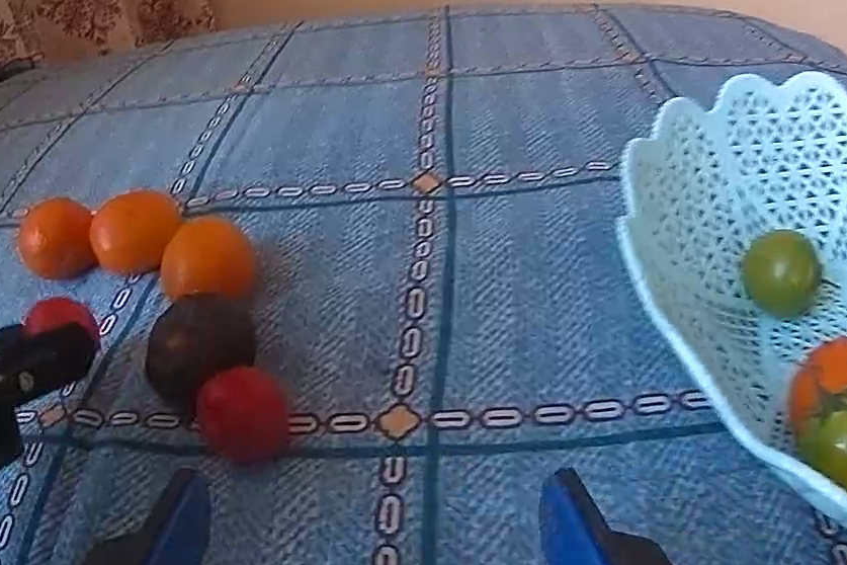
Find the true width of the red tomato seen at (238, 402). 2.7 centimetres or so.
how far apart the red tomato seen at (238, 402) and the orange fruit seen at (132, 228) My estimate is 11.3 centimetres.
